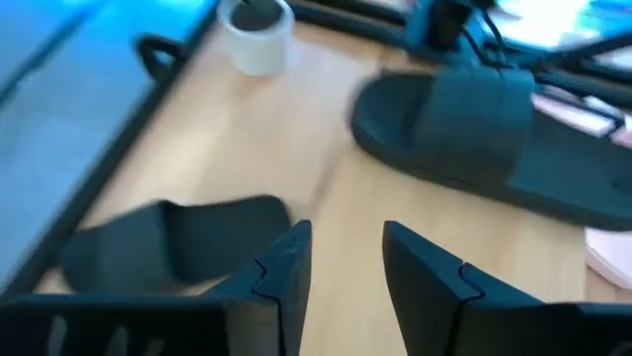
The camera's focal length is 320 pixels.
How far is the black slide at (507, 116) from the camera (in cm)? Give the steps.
Real span ≈ 10.2 cm
Edge pixels: (484, 196), (521, 70)
Apparent span = √((521 − 484)² + (196 − 70)²) = 131 px
Depth = focal length × real span ÷ apparent span = 320 × 10.2 ÷ 131 = 24.9 cm
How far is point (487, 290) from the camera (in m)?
0.06
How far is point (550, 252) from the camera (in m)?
0.24
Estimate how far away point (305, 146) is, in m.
0.43
